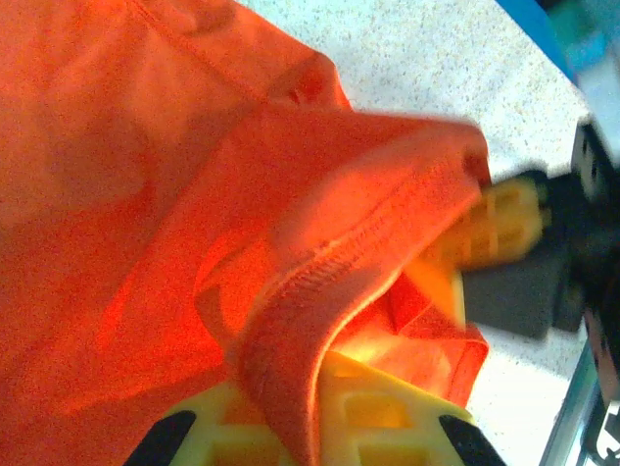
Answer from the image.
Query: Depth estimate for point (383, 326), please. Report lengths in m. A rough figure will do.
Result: 0.28 m
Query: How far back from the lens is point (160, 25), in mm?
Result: 282 mm
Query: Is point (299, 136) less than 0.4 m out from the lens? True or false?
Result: true
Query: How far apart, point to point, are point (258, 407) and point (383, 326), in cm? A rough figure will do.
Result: 23 cm
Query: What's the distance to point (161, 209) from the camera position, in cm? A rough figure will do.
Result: 25 cm
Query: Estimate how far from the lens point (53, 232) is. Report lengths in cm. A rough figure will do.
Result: 23 cm
